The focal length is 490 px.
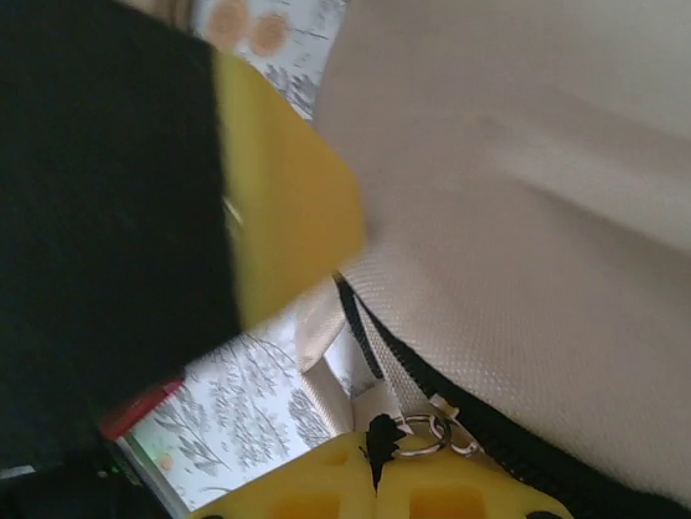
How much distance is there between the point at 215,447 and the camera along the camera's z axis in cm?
29.3

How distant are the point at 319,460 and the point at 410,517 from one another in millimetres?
21

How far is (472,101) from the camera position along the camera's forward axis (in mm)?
173

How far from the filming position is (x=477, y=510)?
67mm

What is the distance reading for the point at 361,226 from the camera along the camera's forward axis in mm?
90

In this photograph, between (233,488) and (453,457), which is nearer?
(453,457)

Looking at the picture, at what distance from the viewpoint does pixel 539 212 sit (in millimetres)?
155

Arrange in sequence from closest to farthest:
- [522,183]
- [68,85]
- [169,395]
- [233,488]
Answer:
[68,85] → [522,183] → [233,488] → [169,395]

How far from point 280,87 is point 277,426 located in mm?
197

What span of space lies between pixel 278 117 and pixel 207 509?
0.175 feet

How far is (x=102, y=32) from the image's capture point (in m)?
0.05

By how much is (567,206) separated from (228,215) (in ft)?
0.43

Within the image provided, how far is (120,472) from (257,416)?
12.4 cm

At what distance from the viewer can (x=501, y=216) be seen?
15.4 centimetres

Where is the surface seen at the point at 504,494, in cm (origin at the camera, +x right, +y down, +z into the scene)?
(2.2, 3.3, 6.5)

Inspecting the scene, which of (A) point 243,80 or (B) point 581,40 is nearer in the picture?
(A) point 243,80

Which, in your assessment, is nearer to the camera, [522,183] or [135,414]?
[522,183]

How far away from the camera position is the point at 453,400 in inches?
3.67

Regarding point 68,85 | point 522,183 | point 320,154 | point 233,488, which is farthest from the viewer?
point 233,488

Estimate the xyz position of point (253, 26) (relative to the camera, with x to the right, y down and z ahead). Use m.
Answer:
(-0.057, -0.146, 0.310)

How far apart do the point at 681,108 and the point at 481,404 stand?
0.12 metres

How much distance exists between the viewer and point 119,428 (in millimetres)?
327

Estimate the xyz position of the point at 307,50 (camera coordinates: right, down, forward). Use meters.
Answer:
(-0.022, -0.121, 0.285)
